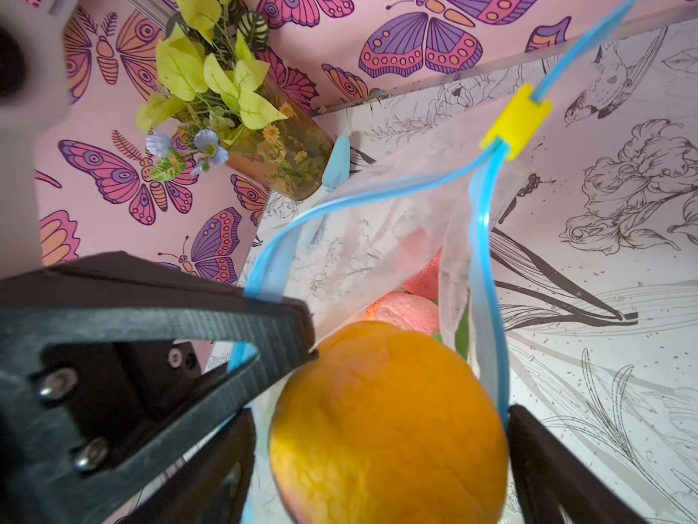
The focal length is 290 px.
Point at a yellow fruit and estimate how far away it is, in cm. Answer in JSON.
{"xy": [388, 437], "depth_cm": 7.6}
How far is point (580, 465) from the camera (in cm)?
6.9
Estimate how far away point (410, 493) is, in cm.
7.1
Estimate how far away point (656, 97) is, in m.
0.278
